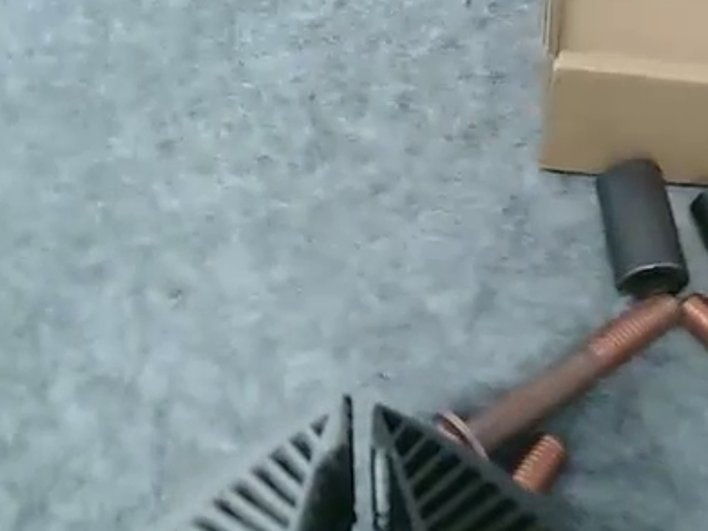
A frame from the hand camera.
Prompt: Find the depth of the grey mat at (138,216). A rough figure will do. Tell me briefly.
Response: Estimated at 22 cm.

Prompt: Who's farther from the camera here, the point at (236,314) or the point at (263,82)? Answer in a sentence.
Response: The point at (263,82) is further away.

Prompt: For this image, determine the depth of the point at (15,136). A rough figure will do. Tell me briefly.
Response: Estimated at 24 cm.

Prompt: Quick one: depth of the point at (87,8)? A rough figure will do. Tell me briefly.
Response: Looks like 27 cm.

Prompt: What's the 3D distance the point at (263,82) to the grey mat at (138,216)? A rough figure will do. Answer in a sentence.
Response: The distance is about 5 cm.

Prompt: Which has the larger distance to the camera, the point at (366,135) or the point at (674,236)? Answer in a sentence.
Response: The point at (366,135) is the farther one.

